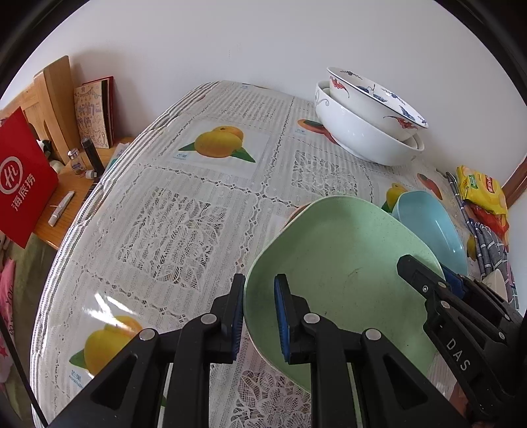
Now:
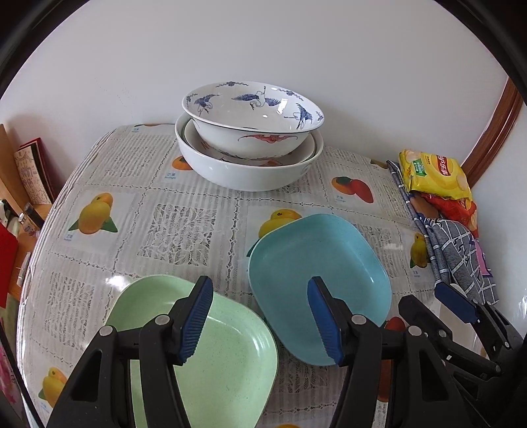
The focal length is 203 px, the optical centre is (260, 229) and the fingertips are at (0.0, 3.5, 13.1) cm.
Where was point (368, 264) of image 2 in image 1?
[451, 240]
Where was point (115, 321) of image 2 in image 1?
[286, 241]
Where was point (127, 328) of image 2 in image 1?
[308, 250]
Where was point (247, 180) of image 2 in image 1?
[383, 150]
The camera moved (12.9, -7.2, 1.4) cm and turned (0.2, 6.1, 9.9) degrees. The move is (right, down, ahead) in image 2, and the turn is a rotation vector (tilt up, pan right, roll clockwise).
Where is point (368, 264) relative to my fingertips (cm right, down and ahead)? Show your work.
In image 1: (451, 240)
Lens distortion: too large to triangulate
Depth ≈ 20.7 cm
Right of the camera ≈ 12.3 cm
Down from the camera ≈ 4.1 cm
From the fingertips = (right, down, depth) - fingertips = (12.3, 4.1, 20.7) - (0.0, 3.5, 13.1) = (12.3, 0.6, 7.6) cm
Would the fingertips close on that exact spot? no
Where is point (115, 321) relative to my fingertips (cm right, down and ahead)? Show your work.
In image 1: (286, 241)
Lens distortion: too large to triangulate
Depth ≈ 12.8 cm
Right of the camera ≈ -12.4 cm
Down from the camera ≈ 7.9 cm
From the fingertips = (right, down, depth) - fingertips = (-12.4, 7.9, 12.8) - (0.0, 3.5, 13.1) = (-12.4, 4.4, -0.3) cm
Would the fingertips close on that exact spot? no
